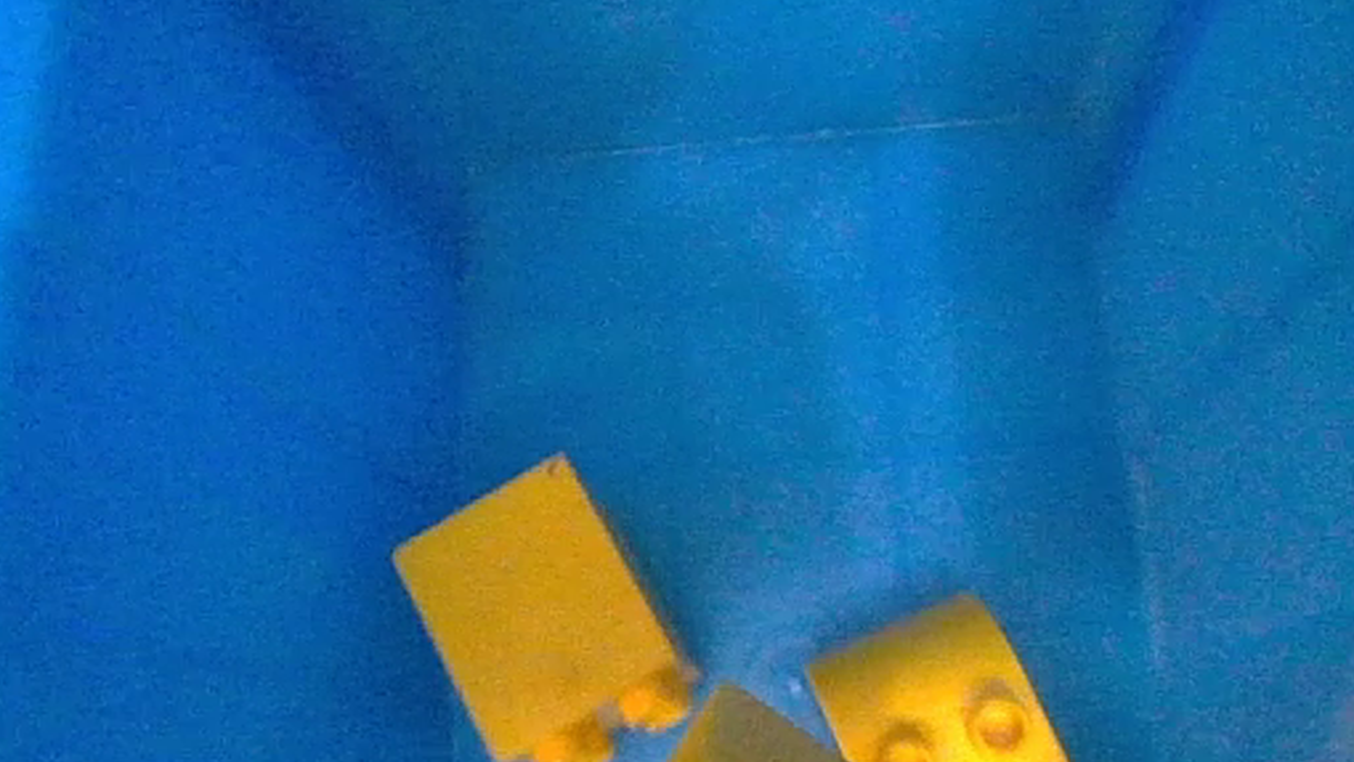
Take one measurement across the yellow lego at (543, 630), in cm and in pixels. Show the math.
True size ≈ 3.1 cm
Edge pixels: (455, 682), (632, 579)
Size in pixels = √((632 − 455)² + (682 − 579)²) = 205 px
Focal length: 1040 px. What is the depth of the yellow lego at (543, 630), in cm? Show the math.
Depth = focal length × true size ÷ size in pixels = 1040 × 3.1 ÷ 205 = 15.7 cm
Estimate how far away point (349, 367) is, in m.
0.159
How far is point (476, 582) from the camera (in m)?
0.161
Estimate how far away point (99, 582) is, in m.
0.103
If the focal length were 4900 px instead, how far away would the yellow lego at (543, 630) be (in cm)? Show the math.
Depth = focal length × true size ÷ size in pixels = 4900 × 3.1 ÷ 205 = 74.1 cm
